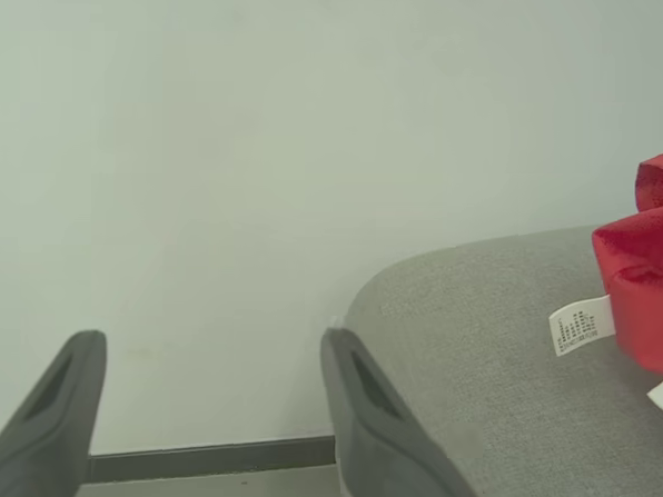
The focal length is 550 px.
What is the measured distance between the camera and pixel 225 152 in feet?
1.851

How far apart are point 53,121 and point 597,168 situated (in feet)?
1.797

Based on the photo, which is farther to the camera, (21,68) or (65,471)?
(21,68)

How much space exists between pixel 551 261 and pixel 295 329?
0.298 m

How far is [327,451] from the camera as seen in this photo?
0.735 metres

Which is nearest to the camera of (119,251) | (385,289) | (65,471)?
(65,471)

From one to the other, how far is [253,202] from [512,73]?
27.1 centimetres

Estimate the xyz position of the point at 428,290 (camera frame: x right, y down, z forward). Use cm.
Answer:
(7.7, 3.6, 46.5)

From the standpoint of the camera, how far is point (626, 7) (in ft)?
1.797

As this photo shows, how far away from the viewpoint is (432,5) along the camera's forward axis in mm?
531

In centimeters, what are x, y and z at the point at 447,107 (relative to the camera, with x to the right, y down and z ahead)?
(10.6, -13.2, 56.8)

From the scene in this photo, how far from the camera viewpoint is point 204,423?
2.312ft

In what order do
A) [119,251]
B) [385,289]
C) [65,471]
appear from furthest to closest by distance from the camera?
1. [119,251]
2. [385,289]
3. [65,471]

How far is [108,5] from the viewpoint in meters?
0.499

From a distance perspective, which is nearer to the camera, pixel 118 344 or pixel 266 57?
pixel 266 57

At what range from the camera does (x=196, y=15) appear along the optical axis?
512 millimetres

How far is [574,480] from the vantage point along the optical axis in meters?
0.267

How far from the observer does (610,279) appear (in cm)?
29.0

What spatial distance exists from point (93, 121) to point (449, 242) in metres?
0.394

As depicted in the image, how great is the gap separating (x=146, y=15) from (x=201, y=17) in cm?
5.1

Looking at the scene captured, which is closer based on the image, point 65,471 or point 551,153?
point 65,471

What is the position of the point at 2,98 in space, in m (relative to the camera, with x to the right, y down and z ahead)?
(-0.326, -0.153, 0.517)

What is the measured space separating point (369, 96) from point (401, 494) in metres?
0.518
